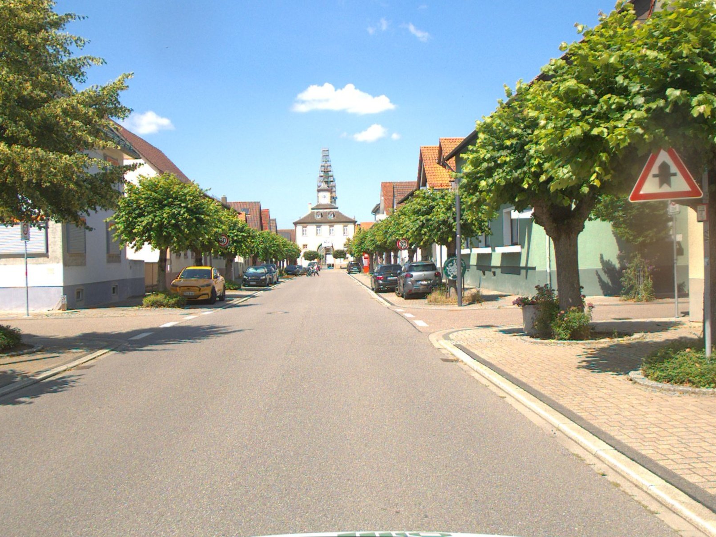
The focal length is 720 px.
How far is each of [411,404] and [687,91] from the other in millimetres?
4302

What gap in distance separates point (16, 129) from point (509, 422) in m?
9.62

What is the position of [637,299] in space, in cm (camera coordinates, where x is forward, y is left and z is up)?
(2494, -963, -101)

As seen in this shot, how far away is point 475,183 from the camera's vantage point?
14338 mm

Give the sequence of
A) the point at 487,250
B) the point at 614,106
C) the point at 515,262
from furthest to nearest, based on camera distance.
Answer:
1. the point at 487,250
2. the point at 515,262
3. the point at 614,106

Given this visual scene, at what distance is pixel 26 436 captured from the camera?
22.7ft

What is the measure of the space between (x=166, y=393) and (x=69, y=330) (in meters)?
11.6

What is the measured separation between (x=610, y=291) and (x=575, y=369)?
18.3 m

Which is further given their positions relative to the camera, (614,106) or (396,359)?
(396,359)

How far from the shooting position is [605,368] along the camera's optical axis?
10173 millimetres

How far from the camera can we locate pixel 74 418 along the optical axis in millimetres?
7666

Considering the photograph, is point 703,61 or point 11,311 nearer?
point 703,61

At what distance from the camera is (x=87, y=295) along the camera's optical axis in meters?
29.7

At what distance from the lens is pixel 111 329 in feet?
62.1

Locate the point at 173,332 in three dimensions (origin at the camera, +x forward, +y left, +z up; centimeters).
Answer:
(1740, 444, -147)

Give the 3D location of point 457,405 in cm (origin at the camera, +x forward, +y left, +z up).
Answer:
(815, -112, -147)

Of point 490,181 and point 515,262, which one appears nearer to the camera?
point 490,181

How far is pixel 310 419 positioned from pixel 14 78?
8890 millimetres

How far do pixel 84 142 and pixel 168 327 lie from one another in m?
6.46

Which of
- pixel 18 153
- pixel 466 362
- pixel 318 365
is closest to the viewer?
pixel 318 365

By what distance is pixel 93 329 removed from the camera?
62.4ft

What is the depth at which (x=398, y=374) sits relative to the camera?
10.4 metres

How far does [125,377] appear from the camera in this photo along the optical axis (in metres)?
10.7
